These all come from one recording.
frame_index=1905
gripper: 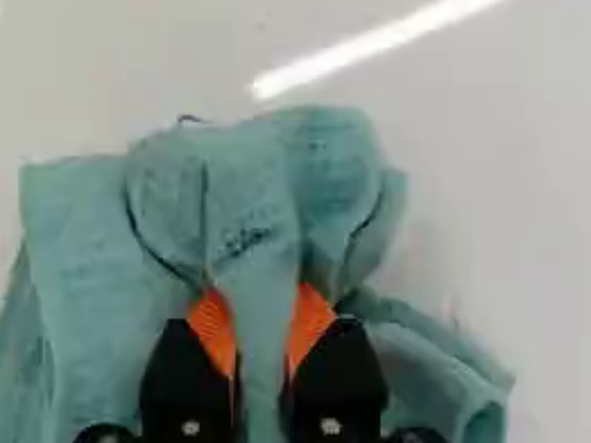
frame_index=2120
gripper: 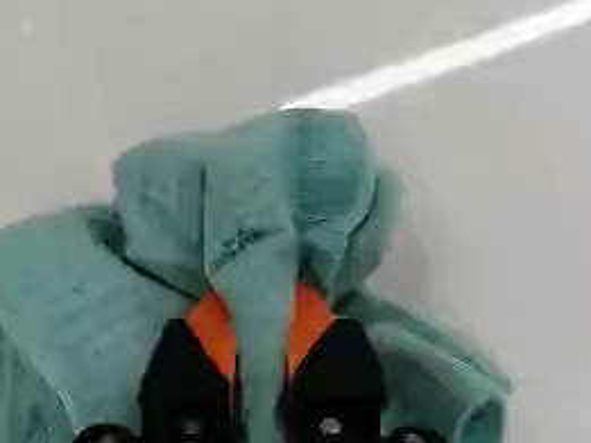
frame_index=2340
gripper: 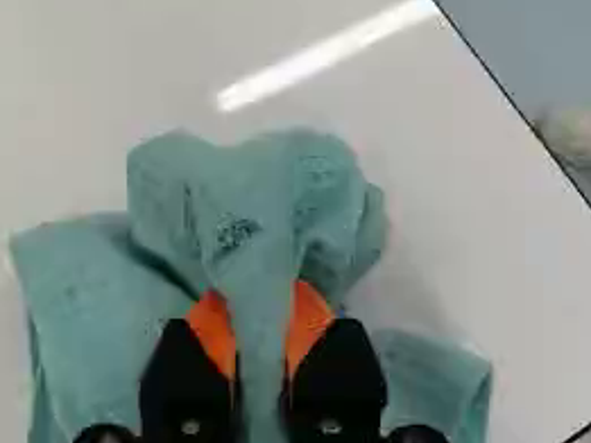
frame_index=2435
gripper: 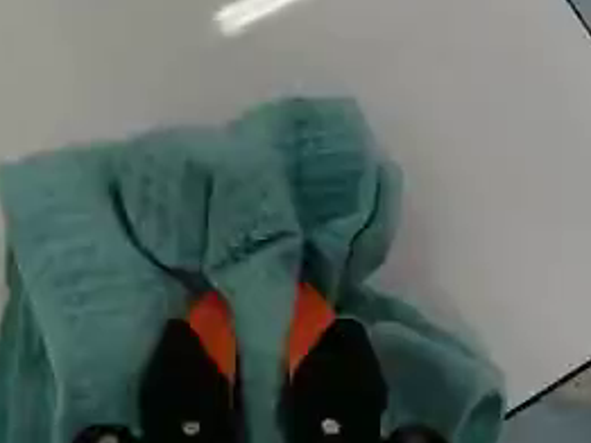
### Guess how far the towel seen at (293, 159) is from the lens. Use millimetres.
I'd say 161 millimetres.

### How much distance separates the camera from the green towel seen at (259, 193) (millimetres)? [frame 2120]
146 millimetres from the camera.

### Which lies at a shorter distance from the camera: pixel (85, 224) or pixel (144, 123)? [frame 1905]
Pixel (85, 224) is the nearer one.

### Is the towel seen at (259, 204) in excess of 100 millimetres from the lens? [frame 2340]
yes

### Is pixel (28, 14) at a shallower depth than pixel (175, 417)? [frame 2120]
no

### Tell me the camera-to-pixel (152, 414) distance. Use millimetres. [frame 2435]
I'd say 112 millimetres.

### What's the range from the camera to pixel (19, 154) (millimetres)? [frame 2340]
I'd estimate 249 millimetres.

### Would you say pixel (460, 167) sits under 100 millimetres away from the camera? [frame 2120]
no

